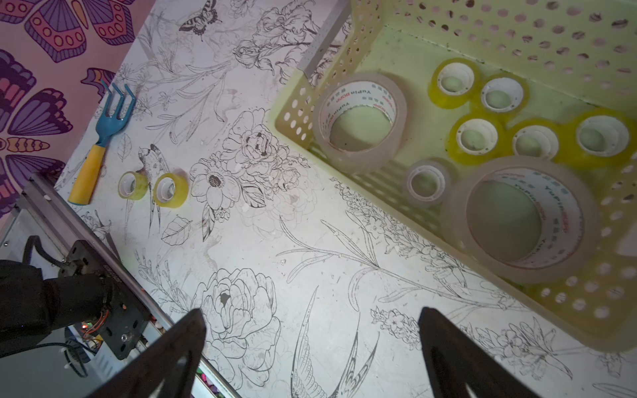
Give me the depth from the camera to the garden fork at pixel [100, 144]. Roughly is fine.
40 centimeters

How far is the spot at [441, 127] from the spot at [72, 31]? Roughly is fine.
65 centimeters

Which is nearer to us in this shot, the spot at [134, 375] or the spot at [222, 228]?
The spot at [134, 375]

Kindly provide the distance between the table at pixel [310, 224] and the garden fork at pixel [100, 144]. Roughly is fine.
41 centimeters

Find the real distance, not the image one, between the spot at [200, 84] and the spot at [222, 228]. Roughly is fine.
23 centimeters

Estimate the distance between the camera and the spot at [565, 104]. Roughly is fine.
22 centimeters

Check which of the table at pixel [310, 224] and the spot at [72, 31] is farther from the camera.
The spot at [72, 31]

